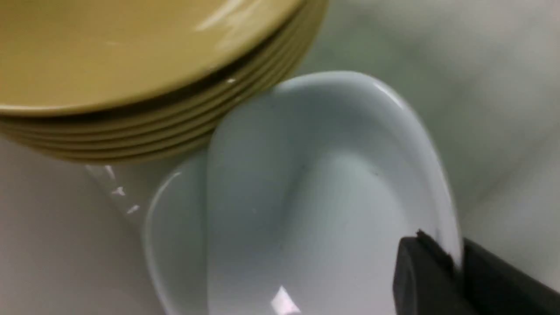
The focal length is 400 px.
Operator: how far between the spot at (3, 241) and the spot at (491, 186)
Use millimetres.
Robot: That's roughly 323 mm.
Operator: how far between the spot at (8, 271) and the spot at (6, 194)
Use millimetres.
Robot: That's roughly 47 mm.
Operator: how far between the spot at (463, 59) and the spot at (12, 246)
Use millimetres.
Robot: That's roughly 350 mm.
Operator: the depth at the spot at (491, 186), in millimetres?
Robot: It's about 292 mm away.
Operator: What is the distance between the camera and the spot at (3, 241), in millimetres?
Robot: 235 mm from the camera.
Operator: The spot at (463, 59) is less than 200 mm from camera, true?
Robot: No.
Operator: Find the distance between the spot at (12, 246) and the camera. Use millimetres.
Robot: About 233 mm.
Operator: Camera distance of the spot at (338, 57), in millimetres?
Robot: Around 332 mm.
